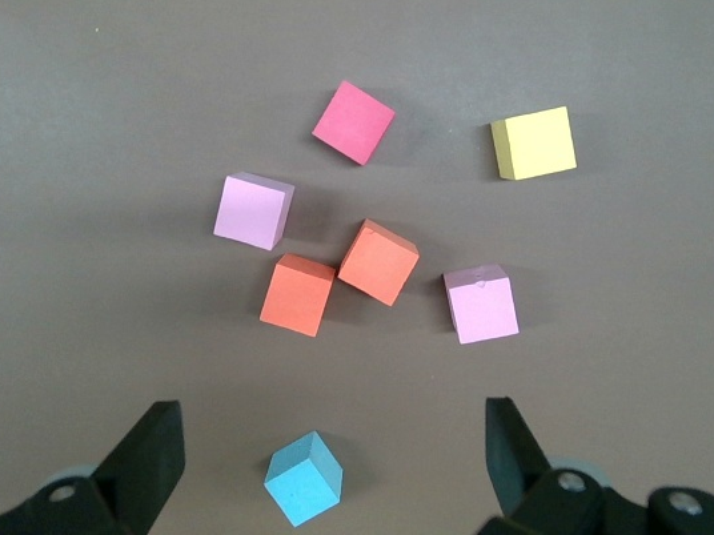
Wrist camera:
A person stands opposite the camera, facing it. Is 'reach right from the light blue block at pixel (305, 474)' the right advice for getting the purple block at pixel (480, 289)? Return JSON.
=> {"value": "no"}
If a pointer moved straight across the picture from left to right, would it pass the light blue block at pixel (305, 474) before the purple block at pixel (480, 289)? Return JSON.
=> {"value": "yes"}
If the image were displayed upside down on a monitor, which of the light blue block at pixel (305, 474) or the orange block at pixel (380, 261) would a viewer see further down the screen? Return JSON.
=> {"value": "the orange block"}
